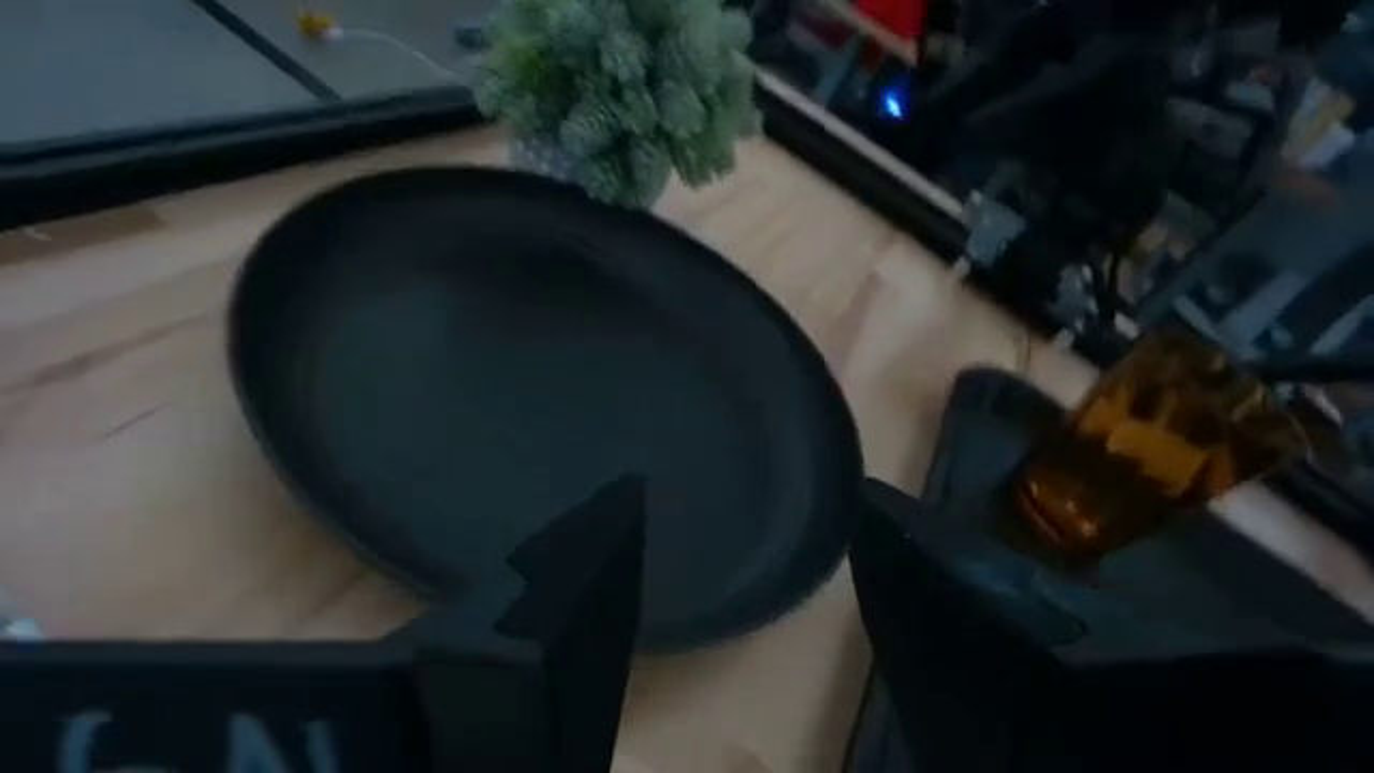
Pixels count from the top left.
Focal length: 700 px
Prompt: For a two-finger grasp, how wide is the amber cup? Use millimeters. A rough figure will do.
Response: 75 millimeters

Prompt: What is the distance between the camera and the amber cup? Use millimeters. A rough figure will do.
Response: 326 millimeters

